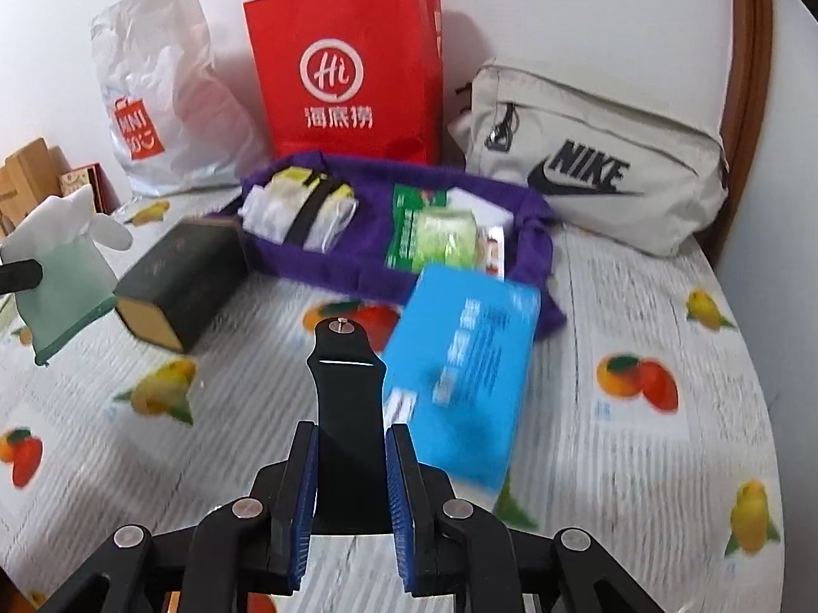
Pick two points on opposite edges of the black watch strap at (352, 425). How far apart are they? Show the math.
Physical span ≈ 2.0 cm
Edge pixels: (319, 427), (383, 425)
Apparent span = √((383 − 319)² + (427 − 425)²) = 64 px
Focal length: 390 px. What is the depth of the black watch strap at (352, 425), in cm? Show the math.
Distance = focal length × physical span ÷ apparent span = 390 × 2.0 ÷ 64 = 12.2 cm
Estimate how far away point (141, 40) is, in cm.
33.4
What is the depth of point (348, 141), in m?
0.47
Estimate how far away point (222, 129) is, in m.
0.47
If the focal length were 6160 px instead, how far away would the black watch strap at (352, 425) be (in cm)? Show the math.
Distance = focal length × physical span ÷ apparent span = 6160 × 2.0 ÷ 64 = 192.5 cm
